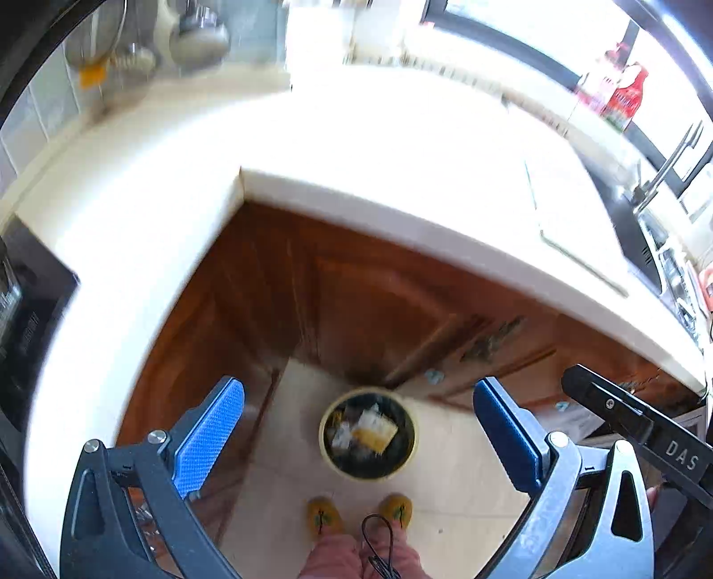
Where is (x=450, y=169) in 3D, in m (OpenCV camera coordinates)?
(0.093, -0.128, 0.233)

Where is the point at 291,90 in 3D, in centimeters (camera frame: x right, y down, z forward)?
(-8.8, -29.1, 28.8)

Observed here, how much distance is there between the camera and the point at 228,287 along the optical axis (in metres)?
0.306

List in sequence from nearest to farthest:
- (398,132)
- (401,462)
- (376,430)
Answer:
1. (398,132)
2. (401,462)
3. (376,430)

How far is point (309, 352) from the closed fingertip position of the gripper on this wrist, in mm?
600

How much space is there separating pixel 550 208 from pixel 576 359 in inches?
9.67

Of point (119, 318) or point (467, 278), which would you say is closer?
point (119, 318)

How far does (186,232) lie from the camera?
0.173 m

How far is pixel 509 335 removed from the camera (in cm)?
29.5

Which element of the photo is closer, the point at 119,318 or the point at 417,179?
the point at 119,318

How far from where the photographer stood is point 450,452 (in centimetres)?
77.8

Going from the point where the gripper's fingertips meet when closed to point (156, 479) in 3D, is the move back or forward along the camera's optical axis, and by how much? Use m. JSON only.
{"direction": "back", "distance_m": 0.086}

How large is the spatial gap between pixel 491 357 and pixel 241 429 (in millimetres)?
541

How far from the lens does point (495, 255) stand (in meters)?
0.204

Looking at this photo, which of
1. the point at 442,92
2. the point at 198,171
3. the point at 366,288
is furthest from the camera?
the point at 442,92

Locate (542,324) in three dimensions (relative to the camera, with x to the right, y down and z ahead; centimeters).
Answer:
(21.4, 2.7, 26.0)

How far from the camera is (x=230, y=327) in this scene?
35.2 centimetres

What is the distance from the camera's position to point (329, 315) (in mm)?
448

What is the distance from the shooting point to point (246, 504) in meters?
0.621

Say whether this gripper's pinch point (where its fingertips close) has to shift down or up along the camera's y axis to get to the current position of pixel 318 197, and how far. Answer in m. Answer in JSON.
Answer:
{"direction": "up", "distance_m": 0.121}

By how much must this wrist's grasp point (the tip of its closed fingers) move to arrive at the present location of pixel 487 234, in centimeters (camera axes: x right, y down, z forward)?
(10.7, -8.9, 6.7)

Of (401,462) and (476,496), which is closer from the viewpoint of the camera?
(401,462)

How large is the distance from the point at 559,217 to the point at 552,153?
209 millimetres

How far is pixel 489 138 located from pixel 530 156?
0.063 metres

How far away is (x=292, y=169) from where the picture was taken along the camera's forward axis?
0.206 m

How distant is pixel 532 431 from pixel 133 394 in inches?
10.60

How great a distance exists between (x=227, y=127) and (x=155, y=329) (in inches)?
8.98
